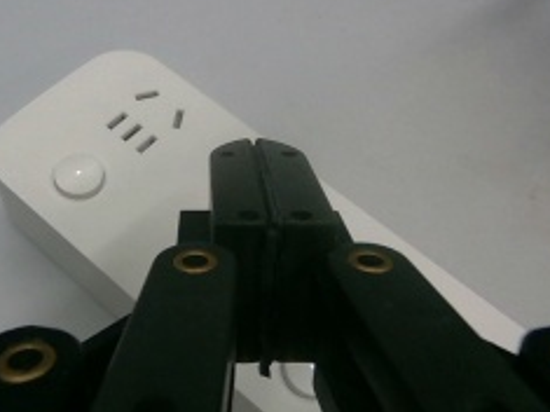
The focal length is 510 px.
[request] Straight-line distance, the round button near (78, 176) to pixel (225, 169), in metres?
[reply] The round button near (78, 176) and pixel (225, 169) are 0.064 m apart.
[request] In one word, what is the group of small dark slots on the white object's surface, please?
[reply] Socket
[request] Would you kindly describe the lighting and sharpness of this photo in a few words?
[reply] Dim lighting, slightly blurry
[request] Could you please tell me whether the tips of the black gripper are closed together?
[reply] Yes, the gripper's tips are closed together.
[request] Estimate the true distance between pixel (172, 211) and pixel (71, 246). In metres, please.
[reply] The real-world distance between pixel (172, 211) and pixel (71, 246) is approximately 0.030 m.
